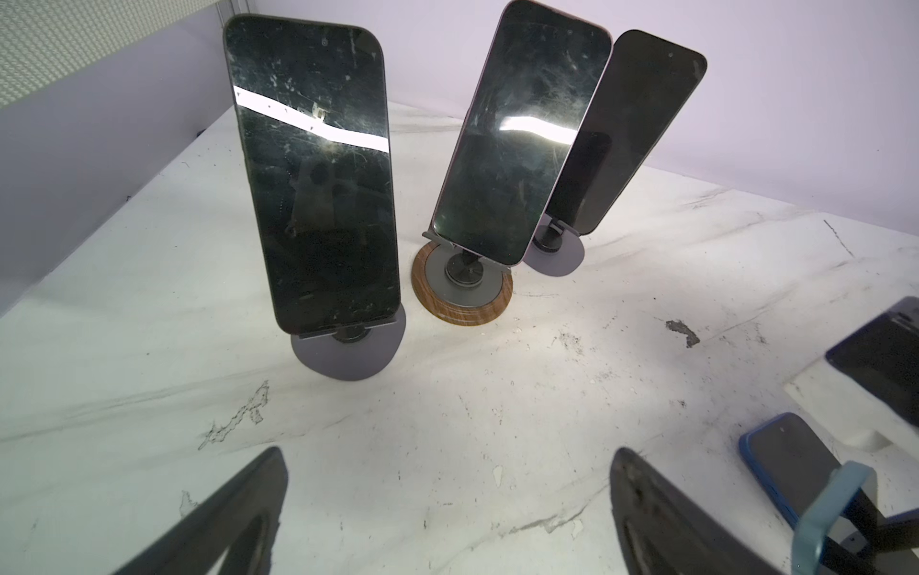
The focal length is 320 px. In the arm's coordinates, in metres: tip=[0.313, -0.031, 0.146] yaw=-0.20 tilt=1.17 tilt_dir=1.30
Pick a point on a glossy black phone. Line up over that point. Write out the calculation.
Glossy black phone: pixel (319, 189)
Going straight down, the gripper lands at: (411, 524)
Gap right in the image: about -0.067 m
Gap up in the image: about 0.124 m
Image right, in the arm's axes = (cos(yaw), sin(yaw)) = (cos(-0.20), sin(-0.20)) = (0.980, -0.199)
Image up, in the arm's axes = (-sin(yaw), cos(yaw)) = (0.199, 0.980)
Move = gap right * image right + gap up * image up = -0.067 * (0.980, -0.199) + 0.124 * (0.199, 0.980) = (-0.041, 0.135) m
New position = tip + move = (0.313, -0.031) + (-0.041, 0.135) = (0.272, 0.104) m
Distance to move = sqrt((-0.041)^2 + 0.135^2) = 0.141 m
Lined up to begin with (within 0.02 m)? 0.141 >= 0.02, so no
